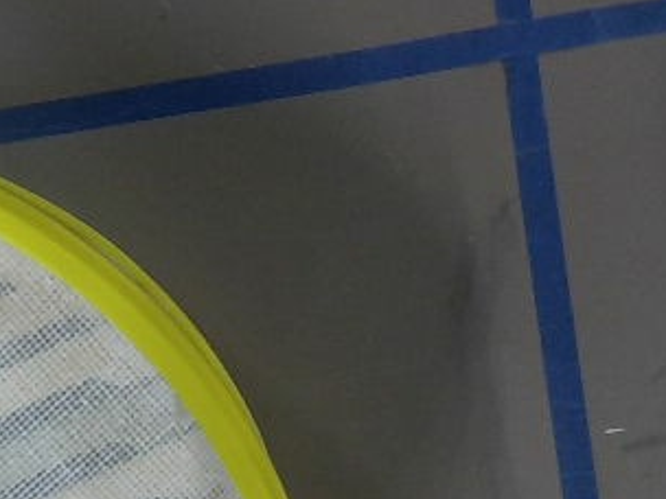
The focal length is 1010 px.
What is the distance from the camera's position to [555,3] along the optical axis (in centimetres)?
33.9

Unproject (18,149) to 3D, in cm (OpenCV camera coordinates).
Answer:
(-10.3, -3.3, 32.6)

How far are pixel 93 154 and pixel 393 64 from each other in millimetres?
101

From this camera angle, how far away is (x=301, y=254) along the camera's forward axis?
1.086 feet

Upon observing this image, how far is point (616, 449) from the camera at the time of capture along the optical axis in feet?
1.093

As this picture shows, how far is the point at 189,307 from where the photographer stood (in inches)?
12.88

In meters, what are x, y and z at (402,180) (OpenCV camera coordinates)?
(0.022, -0.022, 0.334)

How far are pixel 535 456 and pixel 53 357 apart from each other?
16.6 cm

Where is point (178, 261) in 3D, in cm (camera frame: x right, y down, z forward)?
(-5.0, 0.4, 32.8)

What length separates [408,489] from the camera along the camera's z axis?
0.329 meters

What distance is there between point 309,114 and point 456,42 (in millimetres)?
52

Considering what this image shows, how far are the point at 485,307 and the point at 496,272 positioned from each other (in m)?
0.012

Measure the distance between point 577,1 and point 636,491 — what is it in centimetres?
15.8

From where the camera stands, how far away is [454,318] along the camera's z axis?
333mm

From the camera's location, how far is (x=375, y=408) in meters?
0.330

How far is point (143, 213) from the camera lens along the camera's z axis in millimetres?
328

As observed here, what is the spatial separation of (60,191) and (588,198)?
170 mm

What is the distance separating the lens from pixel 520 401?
33.2cm
